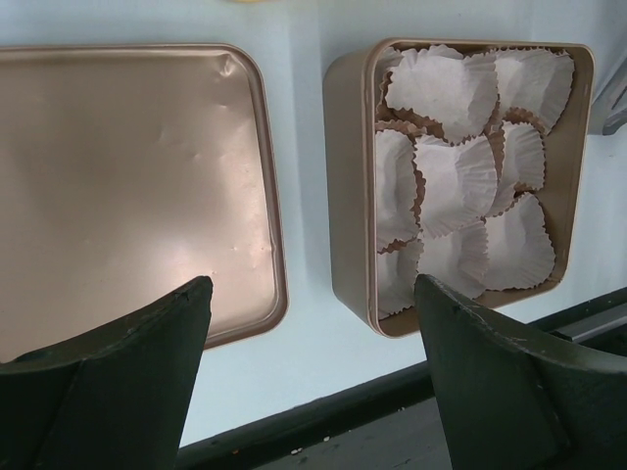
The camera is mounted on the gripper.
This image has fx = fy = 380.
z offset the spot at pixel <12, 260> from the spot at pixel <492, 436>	120 mm
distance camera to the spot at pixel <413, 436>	368 mm
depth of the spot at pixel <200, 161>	230 mm
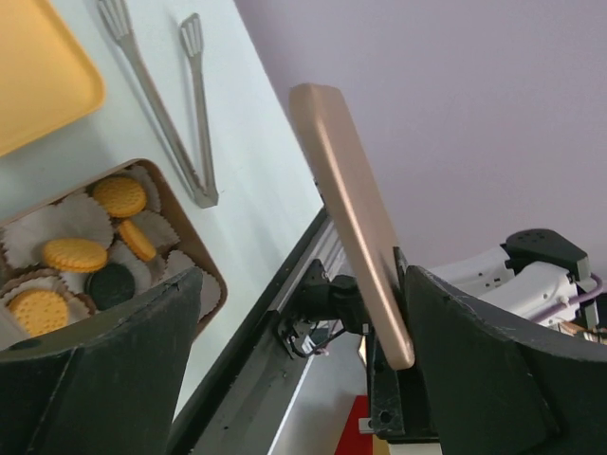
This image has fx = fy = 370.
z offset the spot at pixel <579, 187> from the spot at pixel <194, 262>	270 mm
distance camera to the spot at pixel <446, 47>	647 mm
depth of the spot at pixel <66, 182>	350 mm
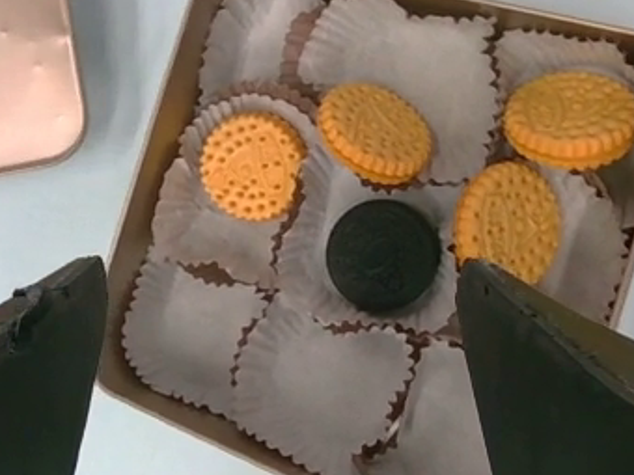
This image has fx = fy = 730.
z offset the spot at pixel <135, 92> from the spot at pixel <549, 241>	77 mm
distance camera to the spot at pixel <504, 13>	252 mm
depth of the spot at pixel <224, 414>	306 mm
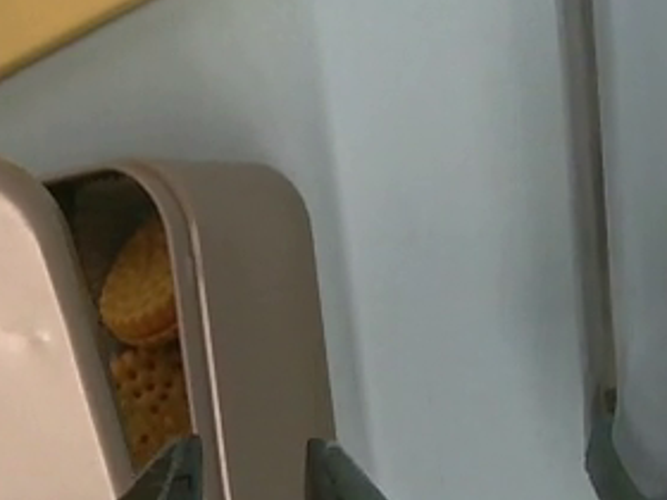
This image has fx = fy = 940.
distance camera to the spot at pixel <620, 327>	219 mm
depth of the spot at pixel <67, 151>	304 mm
